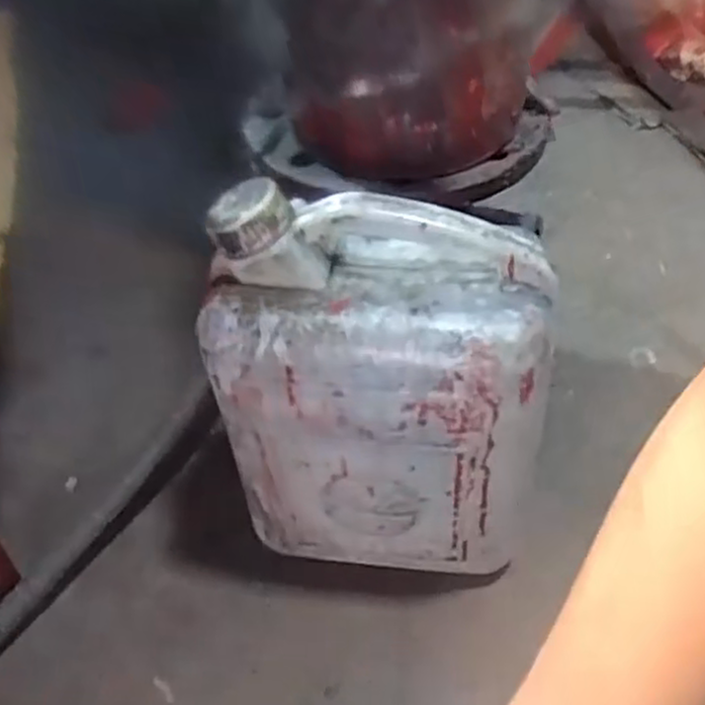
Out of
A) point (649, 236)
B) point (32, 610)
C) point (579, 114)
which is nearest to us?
point (32, 610)

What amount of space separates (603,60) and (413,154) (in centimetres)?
68.7

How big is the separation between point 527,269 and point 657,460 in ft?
0.43

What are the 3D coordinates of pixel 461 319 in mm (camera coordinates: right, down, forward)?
(55, -17, 384)

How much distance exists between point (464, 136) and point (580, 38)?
623 millimetres

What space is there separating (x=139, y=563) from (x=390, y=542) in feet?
0.65

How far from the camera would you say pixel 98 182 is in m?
0.98

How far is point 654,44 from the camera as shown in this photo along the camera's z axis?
1022mm

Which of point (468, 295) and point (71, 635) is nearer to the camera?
point (468, 295)

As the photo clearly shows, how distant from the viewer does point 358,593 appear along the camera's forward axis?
0.54 metres

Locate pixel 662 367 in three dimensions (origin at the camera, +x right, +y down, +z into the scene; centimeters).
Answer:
(27.1, 1.3, 65.3)

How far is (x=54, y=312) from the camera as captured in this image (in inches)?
27.96

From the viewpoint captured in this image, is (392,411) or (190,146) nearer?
(392,411)

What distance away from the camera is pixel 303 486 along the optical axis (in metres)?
0.47

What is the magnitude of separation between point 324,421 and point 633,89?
0.75 meters

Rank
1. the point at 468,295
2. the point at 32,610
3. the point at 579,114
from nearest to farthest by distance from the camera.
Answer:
the point at 468,295, the point at 32,610, the point at 579,114

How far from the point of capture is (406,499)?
0.46m

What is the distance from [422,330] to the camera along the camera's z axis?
1.265 feet

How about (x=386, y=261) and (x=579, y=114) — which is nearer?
(x=386, y=261)

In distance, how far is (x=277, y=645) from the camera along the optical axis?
1.706 ft

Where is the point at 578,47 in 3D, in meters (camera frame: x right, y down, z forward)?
(0.297, -0.399, 0.991)

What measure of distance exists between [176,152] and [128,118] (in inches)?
2.91

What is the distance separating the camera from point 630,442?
0.61m
